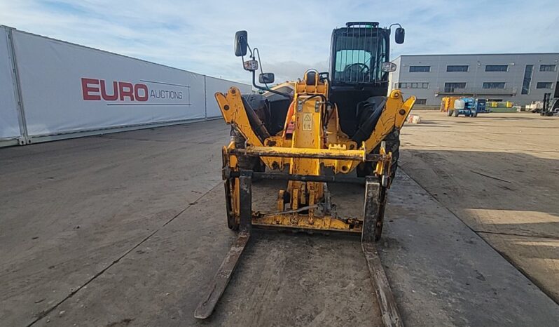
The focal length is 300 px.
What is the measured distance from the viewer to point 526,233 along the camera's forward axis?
3676 millimetres

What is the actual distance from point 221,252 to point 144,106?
43.0ft

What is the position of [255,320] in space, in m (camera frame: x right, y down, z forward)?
(-0.17, 1.11, 2.13)

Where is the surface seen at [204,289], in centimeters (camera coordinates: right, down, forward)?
(-61, 103, 245)

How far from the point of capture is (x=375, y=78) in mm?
5895

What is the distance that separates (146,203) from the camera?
4488 mm

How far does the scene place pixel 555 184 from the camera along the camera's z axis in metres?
5.93

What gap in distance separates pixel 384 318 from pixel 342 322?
286mm

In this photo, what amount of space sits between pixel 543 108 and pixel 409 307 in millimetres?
40948

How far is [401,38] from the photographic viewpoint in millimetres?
5539

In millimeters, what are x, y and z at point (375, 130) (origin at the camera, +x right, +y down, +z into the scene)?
(1321, -450, 4156)

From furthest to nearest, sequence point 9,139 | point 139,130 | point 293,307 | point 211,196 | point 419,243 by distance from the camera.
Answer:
point 139,130 → point 9,139 → point 211,196 → point 419,243 → point 293,307

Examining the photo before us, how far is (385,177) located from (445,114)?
38030mm

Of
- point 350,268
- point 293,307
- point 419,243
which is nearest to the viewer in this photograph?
point 293,307

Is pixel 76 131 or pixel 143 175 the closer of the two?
pixel 143 175

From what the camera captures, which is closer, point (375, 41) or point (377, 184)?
point (377, 184)

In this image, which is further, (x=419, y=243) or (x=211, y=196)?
(x=211, y=196)

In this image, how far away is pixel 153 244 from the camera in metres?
3.21

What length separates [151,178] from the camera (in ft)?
19.1

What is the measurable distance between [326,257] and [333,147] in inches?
51.1

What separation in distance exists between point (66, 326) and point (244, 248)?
1485 millimetres

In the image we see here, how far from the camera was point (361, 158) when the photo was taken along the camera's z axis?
304 cm

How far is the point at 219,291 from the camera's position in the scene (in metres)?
2.34
